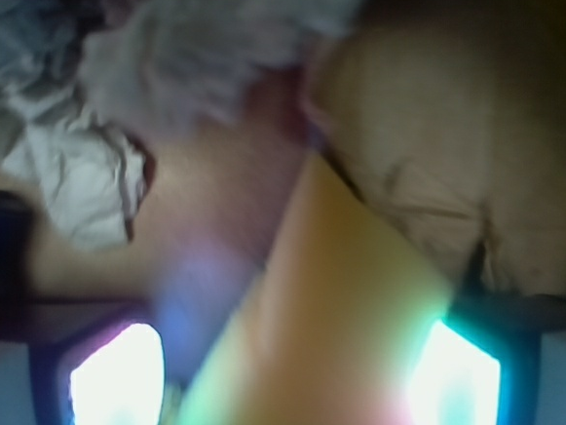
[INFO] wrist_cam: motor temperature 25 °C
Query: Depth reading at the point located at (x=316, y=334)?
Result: ~7.4 cm
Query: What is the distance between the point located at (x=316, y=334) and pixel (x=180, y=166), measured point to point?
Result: ~4.9 cm
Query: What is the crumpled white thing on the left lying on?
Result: It is lying on a brown surface.
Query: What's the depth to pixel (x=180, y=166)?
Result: ~7.2 cm
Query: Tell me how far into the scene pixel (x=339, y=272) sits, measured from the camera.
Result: ~7.4 cm
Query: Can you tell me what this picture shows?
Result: A blurry close-up shows a yellowish-orange object between two brightly lit gripper fingers, with crumpled pale material and brown, cardboard-like material around it.
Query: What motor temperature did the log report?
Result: The log reported a motor temperature of 25 °C.
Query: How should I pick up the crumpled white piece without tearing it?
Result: Pinch it gently and lift slowly.
